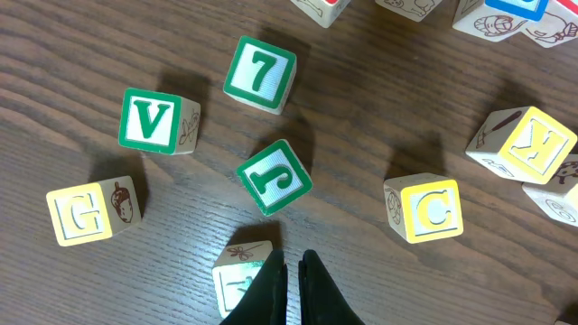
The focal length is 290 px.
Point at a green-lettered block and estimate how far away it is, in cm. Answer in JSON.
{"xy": [274, 175], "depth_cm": 15.0}
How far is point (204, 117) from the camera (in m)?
0.179
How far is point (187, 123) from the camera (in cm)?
15.9
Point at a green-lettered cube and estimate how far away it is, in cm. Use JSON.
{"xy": [161, 116], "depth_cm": 14.8}
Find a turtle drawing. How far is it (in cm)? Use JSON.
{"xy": [494, 25], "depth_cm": 15.6}
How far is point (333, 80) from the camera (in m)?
0.176
